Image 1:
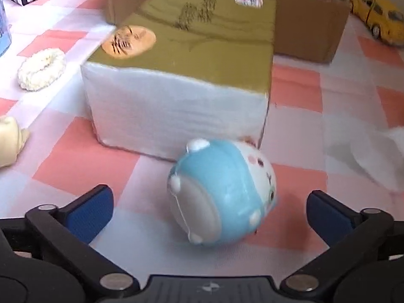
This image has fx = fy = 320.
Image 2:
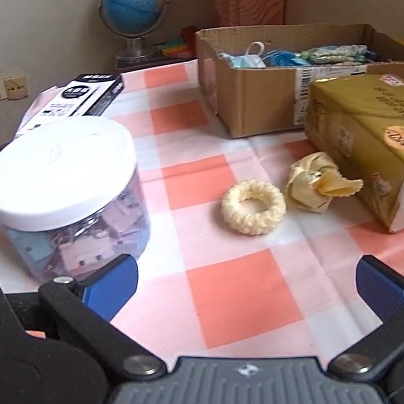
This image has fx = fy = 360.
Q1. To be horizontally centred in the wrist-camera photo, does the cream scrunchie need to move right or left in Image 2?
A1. left

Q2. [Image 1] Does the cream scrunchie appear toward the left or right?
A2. left

